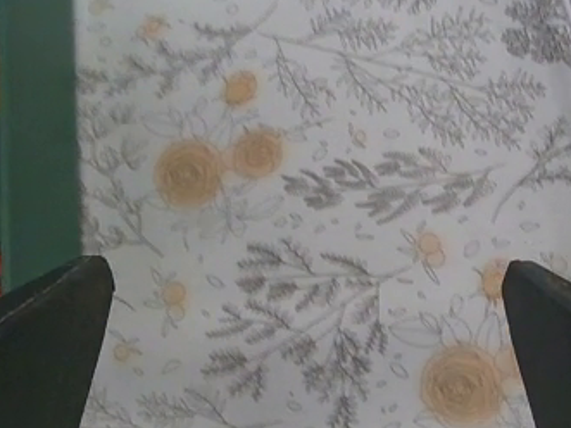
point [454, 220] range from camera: 34.3 centimetres
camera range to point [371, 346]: 34.4 centimetres
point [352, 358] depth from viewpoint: 34.5 centimetres
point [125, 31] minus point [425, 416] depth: 6.8 centimetres
